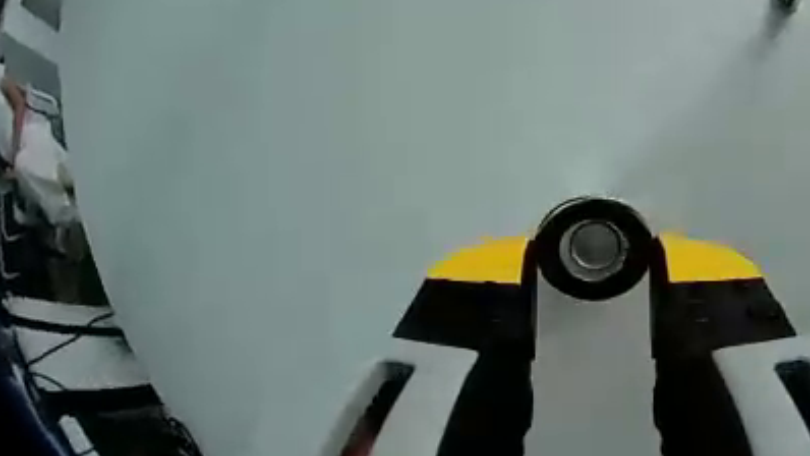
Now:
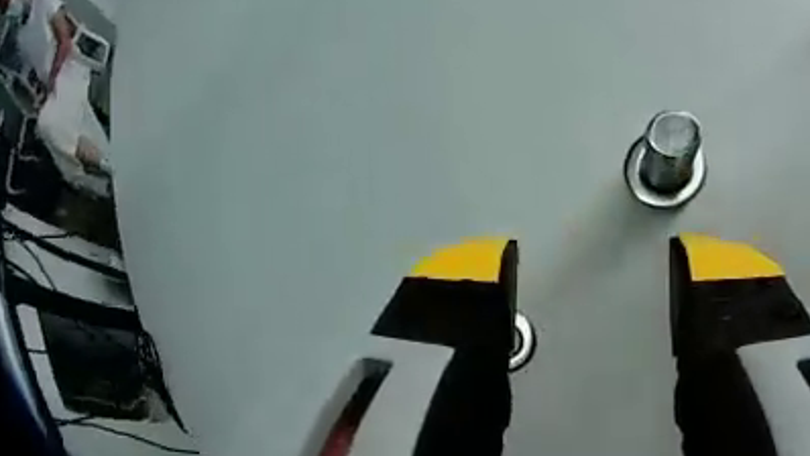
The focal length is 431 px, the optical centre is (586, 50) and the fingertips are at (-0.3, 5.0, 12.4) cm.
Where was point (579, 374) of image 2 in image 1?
[565, 386]
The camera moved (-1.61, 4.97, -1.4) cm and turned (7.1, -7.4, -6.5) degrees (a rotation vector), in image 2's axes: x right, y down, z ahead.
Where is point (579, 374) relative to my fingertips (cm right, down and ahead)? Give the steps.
Match in image 1: (565, 386)
Lens distortion: too large to triangulate
Estimated depth ≈ 15.5 cm
Right of the camera ≈ -0.4 cm
Down from the camera ≈ 14.7 cm
From the fingertips = (right, down, depth) - fingertips = (-0.4, 14.7, 15.5) - (-0.3, 5.0, 12.4) = (-0.1, 9.7, 3.1) cm
Is that point where the fingertips would close? no
